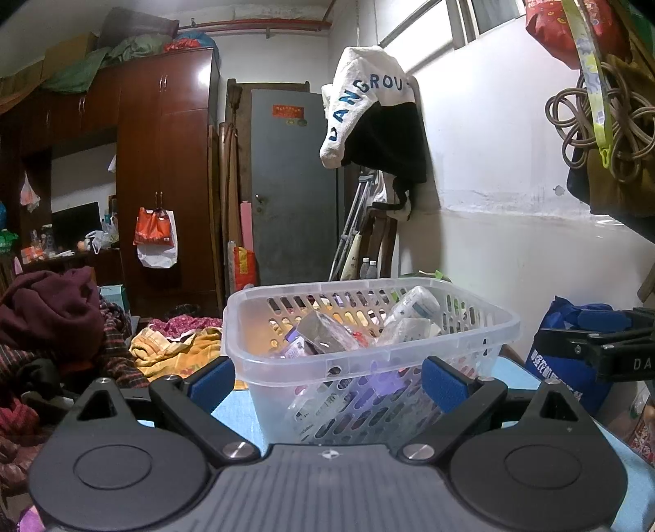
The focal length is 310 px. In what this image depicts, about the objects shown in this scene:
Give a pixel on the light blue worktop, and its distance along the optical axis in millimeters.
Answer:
(236, 403), 346 millimeters

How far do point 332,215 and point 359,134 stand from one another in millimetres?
1633

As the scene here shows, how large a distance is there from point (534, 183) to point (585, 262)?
28.2 cm

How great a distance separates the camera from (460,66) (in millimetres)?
869

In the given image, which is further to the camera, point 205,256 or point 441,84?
point 205,256

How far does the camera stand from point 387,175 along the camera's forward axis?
1.277m

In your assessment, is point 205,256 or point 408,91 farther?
point 205,256

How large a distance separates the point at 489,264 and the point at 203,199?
6.488 ft

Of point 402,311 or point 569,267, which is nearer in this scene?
point 402,311

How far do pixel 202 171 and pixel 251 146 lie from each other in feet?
1.816

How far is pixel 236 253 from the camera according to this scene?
2.426 metres

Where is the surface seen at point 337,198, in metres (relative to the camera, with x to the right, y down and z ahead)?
(0.092, -0.842, 2.714)

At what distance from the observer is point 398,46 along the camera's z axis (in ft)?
4.083

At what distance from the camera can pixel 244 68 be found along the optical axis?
2.302 metres

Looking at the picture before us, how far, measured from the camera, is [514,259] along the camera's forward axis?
83.0 centimetres

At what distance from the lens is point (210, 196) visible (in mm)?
2133

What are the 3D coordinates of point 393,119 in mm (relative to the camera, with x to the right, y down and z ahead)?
(290, -759, 1180)

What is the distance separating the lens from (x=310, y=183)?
260.3 cm
